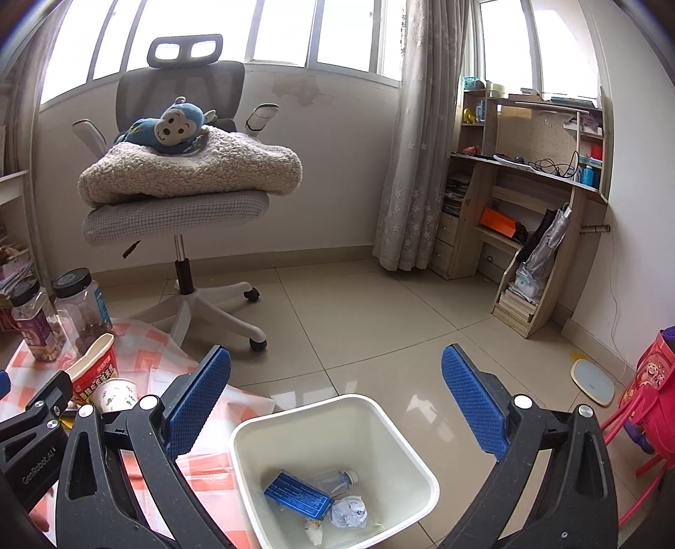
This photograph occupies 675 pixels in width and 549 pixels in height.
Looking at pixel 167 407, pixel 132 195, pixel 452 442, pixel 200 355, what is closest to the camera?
pixel 167 407

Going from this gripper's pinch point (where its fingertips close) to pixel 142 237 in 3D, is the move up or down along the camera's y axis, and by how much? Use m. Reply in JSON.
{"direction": "up", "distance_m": 0.116}

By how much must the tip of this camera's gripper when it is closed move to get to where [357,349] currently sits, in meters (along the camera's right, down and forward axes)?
(0.068, 0.214, 0.732)

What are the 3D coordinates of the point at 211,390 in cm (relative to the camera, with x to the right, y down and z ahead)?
(-5.0, 4.6, 8.8)

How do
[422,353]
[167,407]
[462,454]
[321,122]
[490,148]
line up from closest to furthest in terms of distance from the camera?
[167,407]
[462,454]
[422,353]
[321,122]
[490,148]

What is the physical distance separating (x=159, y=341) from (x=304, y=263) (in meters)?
1.04

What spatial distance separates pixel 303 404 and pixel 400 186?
1.03m

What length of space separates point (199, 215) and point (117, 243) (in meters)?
0.20

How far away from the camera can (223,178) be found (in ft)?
1.58

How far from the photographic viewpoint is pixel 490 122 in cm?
122.2

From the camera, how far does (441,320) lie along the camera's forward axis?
1.05 m

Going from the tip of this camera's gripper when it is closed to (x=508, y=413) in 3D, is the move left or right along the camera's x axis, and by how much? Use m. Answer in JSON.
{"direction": "right", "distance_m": 0.054}

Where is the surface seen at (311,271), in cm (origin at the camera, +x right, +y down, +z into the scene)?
(-13.6, -2.6, 137.7)

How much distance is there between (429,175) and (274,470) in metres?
1.30

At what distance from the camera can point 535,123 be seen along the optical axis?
0.98 metres

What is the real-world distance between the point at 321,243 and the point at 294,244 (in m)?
0.15

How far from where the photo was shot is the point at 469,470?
17.73 inches

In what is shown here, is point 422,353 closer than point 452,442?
No

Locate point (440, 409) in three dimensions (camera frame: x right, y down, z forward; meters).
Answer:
(0.296, 0.386, 0.640)

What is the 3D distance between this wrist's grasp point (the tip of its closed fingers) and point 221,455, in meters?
0.28

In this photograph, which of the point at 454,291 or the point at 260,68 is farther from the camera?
the point at 454,291

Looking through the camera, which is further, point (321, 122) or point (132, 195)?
point (321, 122)

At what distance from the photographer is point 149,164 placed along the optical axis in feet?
1.28

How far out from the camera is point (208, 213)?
1.568 ft

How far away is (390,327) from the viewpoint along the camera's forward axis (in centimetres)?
99.6

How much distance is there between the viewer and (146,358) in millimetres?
364

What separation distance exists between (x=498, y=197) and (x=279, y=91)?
1316mm
